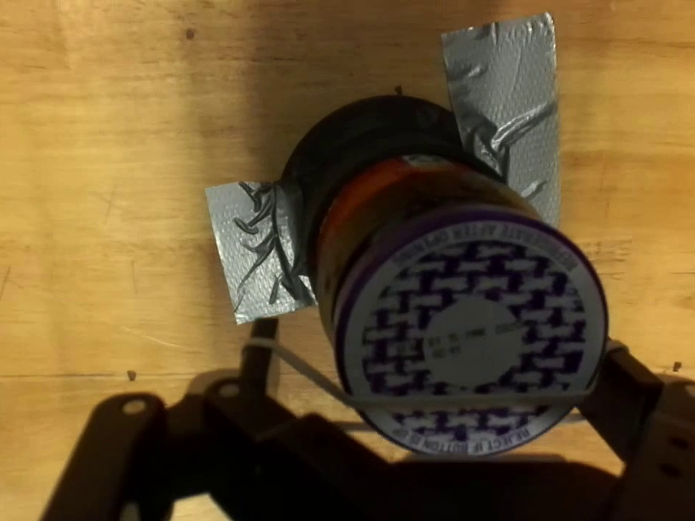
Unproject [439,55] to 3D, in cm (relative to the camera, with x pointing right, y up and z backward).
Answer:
(4.0, 9.0, -23.5)

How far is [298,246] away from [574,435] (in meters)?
0.194

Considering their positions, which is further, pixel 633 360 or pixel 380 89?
pixel 380 89

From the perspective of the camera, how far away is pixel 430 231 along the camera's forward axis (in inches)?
4.65

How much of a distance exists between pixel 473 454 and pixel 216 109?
176mm

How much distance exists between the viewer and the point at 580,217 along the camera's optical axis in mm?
265

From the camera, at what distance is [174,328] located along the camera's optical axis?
0.265 m

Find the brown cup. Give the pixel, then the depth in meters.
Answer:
(471, 340), 0.128 meters

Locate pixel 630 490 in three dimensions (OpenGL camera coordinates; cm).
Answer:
(4.1, -3.4, -8.0)

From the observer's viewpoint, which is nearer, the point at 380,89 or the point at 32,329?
the point at 380,89

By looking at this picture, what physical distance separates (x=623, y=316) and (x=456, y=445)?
188 millimetres

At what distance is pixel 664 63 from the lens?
0.801ft

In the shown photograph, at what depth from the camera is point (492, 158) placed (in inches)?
9.78

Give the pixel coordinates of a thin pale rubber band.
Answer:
(471, 399)

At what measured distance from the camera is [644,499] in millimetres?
78

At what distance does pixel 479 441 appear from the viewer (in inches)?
5.42

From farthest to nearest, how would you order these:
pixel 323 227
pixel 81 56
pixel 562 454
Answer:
pixel 562 454 → pixel 81 56 → pixel 323 227

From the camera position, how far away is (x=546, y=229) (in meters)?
0.120

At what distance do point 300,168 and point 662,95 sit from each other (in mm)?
168
